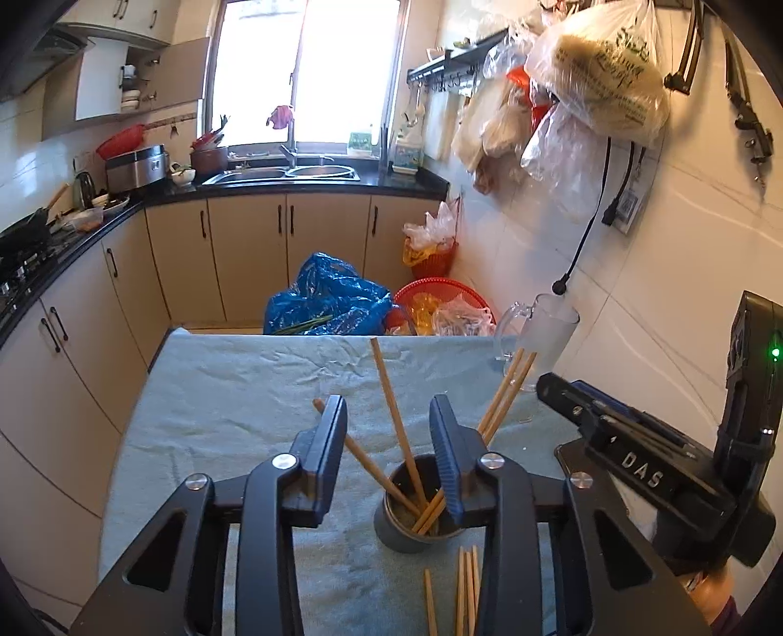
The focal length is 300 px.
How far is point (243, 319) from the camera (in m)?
1.45
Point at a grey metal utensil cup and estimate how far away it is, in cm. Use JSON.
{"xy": [392, 531], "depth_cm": 21.8}
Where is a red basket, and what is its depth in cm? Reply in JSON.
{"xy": [444, 290], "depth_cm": 93.4}
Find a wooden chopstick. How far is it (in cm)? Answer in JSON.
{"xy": [414, 480], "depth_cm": 23.8}
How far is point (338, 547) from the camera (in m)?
0.25
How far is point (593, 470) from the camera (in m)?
0.33
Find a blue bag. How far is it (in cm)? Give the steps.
Pixel: (327, 288)
Edges: (278, 293), (390, 294)
Size in the image = √((390 − 278)² + (294 − 293)²) = 112 px
Actual size ≈ 29.6 cm
Distance from the camera = focal length × actual size ÷ size in the image = 300 × 29.6 ÷ 112 = 79.3 cm
